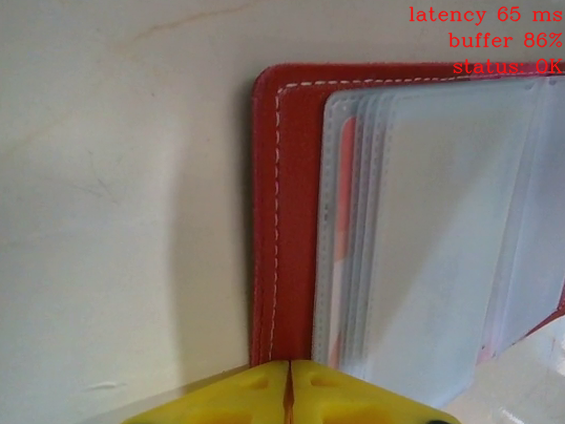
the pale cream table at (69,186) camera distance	5.7 cm.
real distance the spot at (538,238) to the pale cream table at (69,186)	15.3 cm.
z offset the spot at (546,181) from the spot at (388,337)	3.3 cm.
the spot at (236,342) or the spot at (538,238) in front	The spot at (236,342).
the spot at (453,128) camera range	9.6 cm.
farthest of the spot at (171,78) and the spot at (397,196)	The spot at (397,196).
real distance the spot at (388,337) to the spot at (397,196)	3.8 cm.
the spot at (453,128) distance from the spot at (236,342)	6.8 cm.
